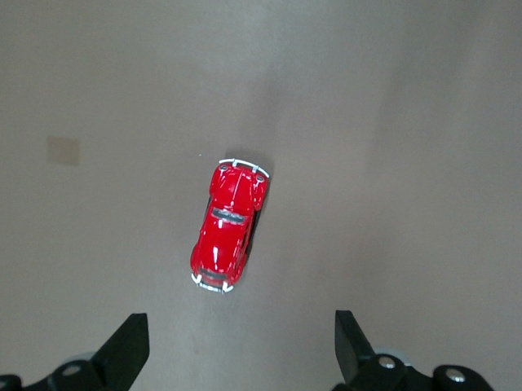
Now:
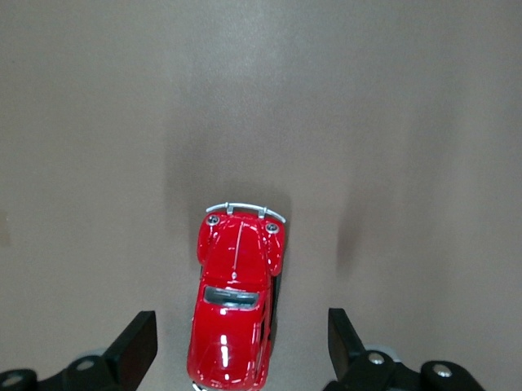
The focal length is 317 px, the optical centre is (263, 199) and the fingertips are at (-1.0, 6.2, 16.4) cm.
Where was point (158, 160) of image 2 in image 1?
[191, 123]
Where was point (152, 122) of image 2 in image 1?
[190, 97]
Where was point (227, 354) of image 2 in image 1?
[219, 252]
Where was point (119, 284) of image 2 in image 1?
[151, 203]
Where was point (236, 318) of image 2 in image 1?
[229, 228]
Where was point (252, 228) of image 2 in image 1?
[247, 177]
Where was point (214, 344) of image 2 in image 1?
[212, 243]
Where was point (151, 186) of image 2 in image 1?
[183, 140]
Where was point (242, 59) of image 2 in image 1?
[258, 67]
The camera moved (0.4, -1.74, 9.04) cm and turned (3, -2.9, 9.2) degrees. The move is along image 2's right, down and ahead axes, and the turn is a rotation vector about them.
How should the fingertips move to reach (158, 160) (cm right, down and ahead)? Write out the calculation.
Same point in image 1: (191, 123)
Lens distortion: small
Corrected for the turn = (191, 123) rotated by (-3, 2.9, -9.2) degrees = (199, 152)
Shift in x = 199 − 158 = 41 px
Pixels from centre = 199 − 263 = -64 px
Depth = (focal length × move right − pixels from centre × move ahead) ÷ shift = (317 × 0.4 − (-64) × 9.04) ÷ 41 = (126.8 − (-578.56)) ÷ 41 = 705.36 ÷ 41 = 17.2 cm
Right of the camera = (x − centre x) × depth ÷ focal length = (158 − 263) × 17.2 ÷ 317 = -5.7 cm
Down from the camera = (y − centre y) × depth ÷ focal length = (160 − 199) × 17.2 ÷ 317 = -2.1 cm
Offset = (right, down, depth) − fingertips = (-5.7, -2.1, 17.2) − (-1.0, 6.2, 16.4) = (-4.7, -8.3, 0.8) cm
Would the fingertips close on that exact spot? no
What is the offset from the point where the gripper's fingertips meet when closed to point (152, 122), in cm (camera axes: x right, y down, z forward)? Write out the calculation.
Same point in image 1: (190, 97)
Lens distortion: small
Corrected for the turn = (190, 97) rotated by (-3, 2.9, -9.2) degrees = (194, 127)
Shift in x = 194 − 152 = 42 px
Pixels from centre = 194 − 263 = -69 px
Depth = (focal length × move right − pixels from centre × move ahead) ÷ shift = (317 × 0.4 − (-69) × 9.04) ÷ 42 = (126.8 − (-623.76)) ÷ 42 = 750.56 ÷ 42 = 17.9 cm
Right of the camera = (x − centre x) × depth ÷ focal length = (152 − 263) × 17.9 ÷ 317 = -6.3 cm
Down from the camera = (y − centre y) × depth ÷ focal length = (122 − 199) × 17.9 ÷ 317 = -4.3 cm
Offset = (right, down, depth) − fingertips = (-6.3, -4.3, 17.9) − (-1.0, 6.2, 16.4) = (-5.3, -10.5, 1.5) cm
Would the fingertips close on that exact spot? no
